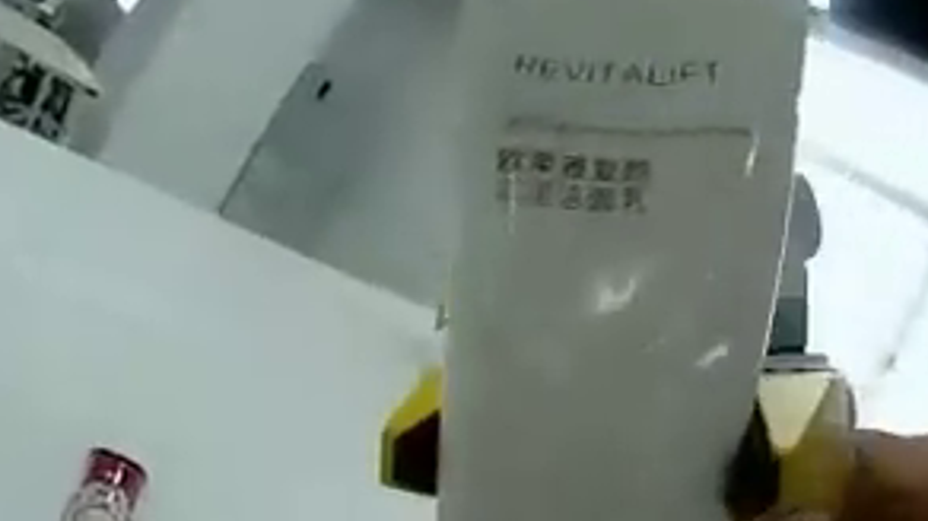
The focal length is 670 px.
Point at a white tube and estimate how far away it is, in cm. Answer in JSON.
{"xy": [634, 65], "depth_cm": 7.7}
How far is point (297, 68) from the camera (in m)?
2.808
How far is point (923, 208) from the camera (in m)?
2.442
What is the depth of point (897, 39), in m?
2.604
